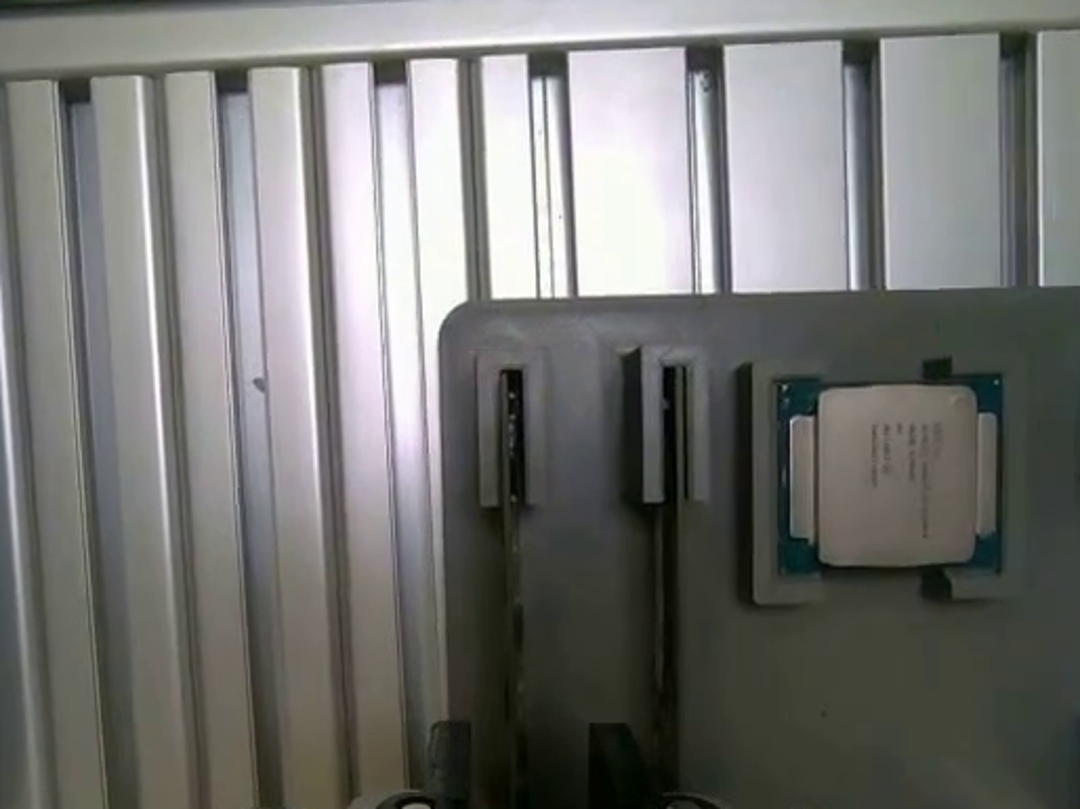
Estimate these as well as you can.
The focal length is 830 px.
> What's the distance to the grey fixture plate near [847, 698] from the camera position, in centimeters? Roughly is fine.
Close to 20 centimeters.
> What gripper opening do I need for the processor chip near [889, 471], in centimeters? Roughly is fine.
Best guess: 4 centimeters.
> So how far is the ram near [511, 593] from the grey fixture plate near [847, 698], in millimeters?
The distance is about 88 millimeters.
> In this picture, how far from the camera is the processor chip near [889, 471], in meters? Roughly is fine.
Its depth is about 0.19 meters.
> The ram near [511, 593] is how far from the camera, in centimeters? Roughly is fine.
The camera is 20 centimeters from the ram near [511, 593].
